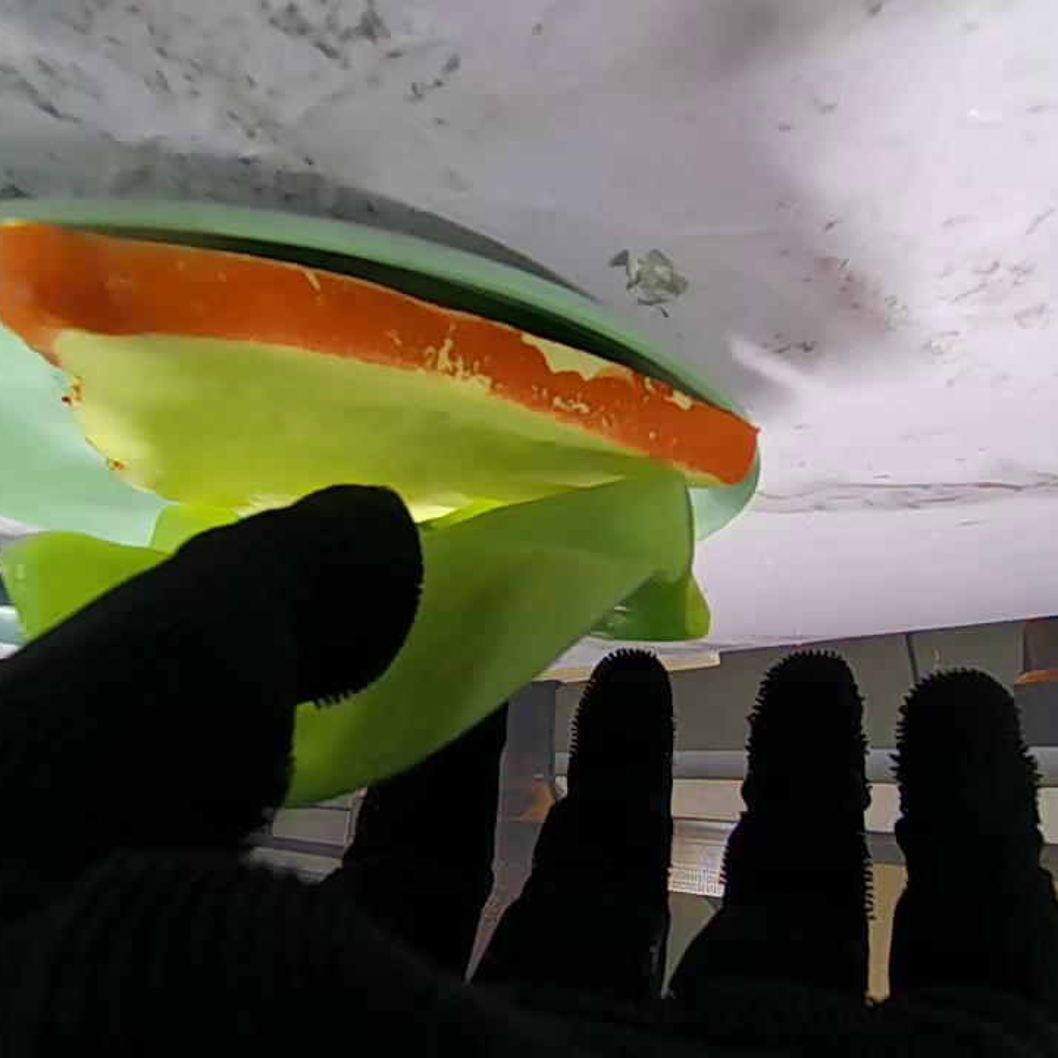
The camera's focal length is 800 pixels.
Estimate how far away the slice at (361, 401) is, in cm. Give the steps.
Actual span: about 10.1 cm
Endpoints: (38, 350), (752, 463)
Span in pixels = sqrt((752 - 38)^2 + (463 - 350)^2) = 723 px
Depth = focal length * actual span / span in pixels = 800 * 10.1 / 723 = 11.2 cm
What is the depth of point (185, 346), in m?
0.099
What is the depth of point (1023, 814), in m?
0.117
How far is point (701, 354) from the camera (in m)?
0.153
